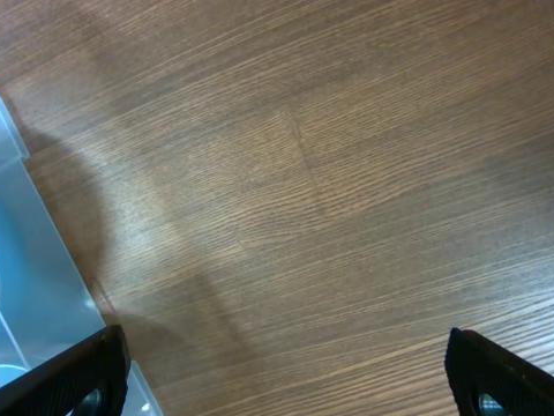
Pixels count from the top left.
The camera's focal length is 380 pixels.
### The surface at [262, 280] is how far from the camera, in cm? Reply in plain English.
Roughly 31.7 cm from the viewpoint.

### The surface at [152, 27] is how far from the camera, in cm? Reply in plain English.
Roughly 31.2 cm from the viewpoint.

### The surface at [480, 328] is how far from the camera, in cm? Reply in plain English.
Roughly 29.2 cm from the viewpoint.

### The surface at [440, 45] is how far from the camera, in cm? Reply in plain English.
Roughly 27.8 cm from the viewpoint.

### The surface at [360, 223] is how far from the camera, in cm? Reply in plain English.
Roughly 30.0 cm from the viewpoint.

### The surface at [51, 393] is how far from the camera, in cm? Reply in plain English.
Roughly 6.7 cm from the viewpoint.

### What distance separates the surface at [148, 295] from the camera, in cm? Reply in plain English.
About 33.5 cm from the camera.

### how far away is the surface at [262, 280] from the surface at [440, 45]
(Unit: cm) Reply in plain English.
I'd say 23.3 cm.

